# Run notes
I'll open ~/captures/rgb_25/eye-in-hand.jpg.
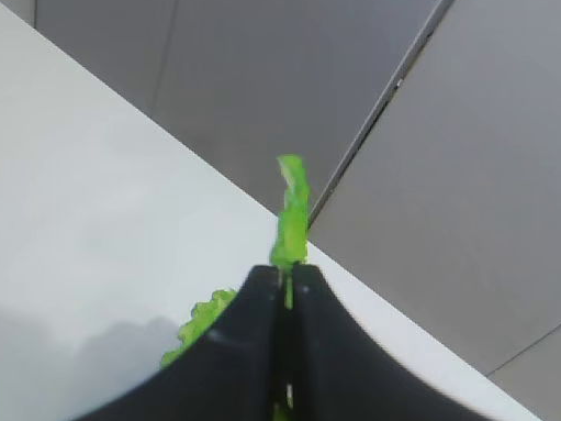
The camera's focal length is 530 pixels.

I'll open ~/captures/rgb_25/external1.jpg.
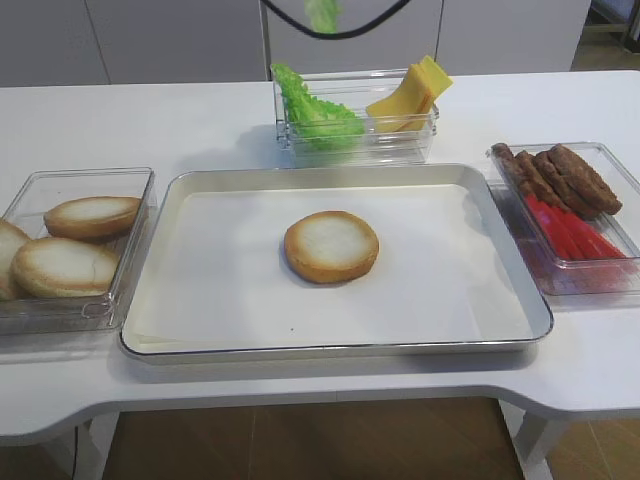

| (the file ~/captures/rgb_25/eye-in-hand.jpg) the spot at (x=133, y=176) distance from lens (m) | 0.458 |
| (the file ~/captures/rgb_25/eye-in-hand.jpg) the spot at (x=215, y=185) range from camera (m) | 0.484 |
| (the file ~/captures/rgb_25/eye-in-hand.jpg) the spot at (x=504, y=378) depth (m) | 0.855 |
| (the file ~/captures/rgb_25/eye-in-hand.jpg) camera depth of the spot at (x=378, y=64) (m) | 0.690 |
